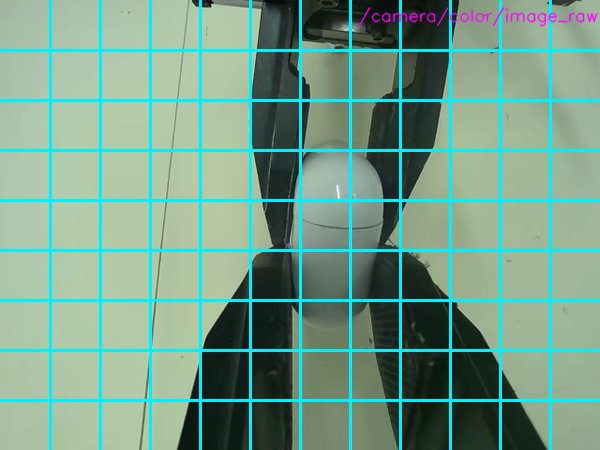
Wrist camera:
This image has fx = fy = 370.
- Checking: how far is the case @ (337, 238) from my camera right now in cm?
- Approximately 7.9 cm
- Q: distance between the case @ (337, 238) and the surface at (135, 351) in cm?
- Approximately 20.3 cm
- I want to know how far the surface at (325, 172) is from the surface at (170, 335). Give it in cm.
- Approximately 18.6 cm
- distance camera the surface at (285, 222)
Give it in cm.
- Approximately 9.5 cm
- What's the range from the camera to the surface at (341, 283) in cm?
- Approximately 8.2 cm
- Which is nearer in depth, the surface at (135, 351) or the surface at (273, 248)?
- The surface at (273, 248)
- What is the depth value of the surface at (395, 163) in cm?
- Approximately 9.5 cm
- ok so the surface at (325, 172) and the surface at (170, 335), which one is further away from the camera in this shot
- The surface at (170, 335)
